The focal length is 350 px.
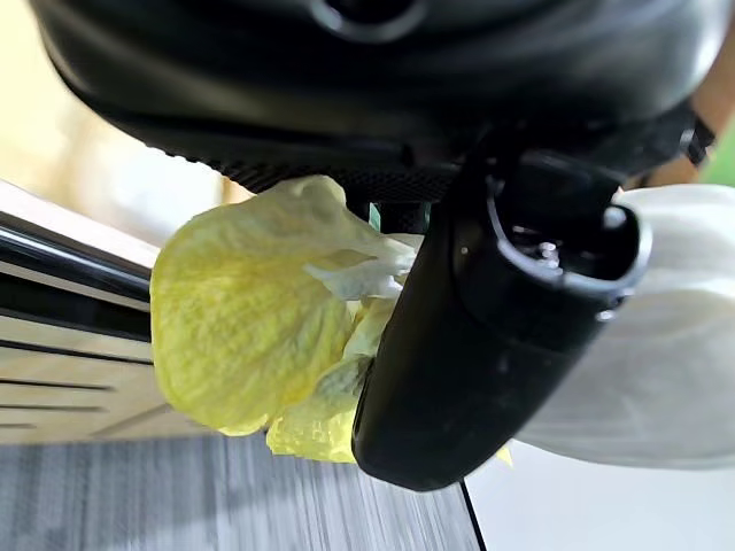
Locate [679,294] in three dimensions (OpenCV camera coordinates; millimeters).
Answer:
(59, 1, 70)

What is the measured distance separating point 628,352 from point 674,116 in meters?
0.048

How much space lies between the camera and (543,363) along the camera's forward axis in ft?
0.199

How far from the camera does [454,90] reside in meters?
0.046

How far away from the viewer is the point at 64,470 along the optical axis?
626mm

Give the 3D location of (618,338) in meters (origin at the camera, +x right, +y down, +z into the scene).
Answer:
(0.049, 0.011, 0.074)

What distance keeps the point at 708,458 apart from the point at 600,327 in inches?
2.01

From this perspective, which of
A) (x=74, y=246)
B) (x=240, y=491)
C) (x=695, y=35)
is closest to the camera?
(x=695, y=35)

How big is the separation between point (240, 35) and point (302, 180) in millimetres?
35

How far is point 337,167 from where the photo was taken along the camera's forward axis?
6.2cm

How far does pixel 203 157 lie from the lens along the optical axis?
0.204 ft

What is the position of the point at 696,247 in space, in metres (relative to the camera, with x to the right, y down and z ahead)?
(0.064, -0.008, 0.072)

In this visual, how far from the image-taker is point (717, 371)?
7.1cm

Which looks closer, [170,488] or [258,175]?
[258,175]

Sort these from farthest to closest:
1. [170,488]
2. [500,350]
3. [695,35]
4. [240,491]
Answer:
[240,491] > [170,488] > [500,350] > [695,35]

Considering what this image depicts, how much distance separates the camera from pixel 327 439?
99 millimetres

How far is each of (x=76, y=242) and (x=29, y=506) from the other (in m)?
0.695

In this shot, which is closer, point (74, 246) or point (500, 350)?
point (500, 350)

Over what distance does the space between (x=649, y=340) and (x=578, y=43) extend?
61mm

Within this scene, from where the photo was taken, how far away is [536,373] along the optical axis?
0.062 meters

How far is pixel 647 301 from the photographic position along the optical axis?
0.234 feet

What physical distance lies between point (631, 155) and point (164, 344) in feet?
0.348

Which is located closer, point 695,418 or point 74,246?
point 695,418
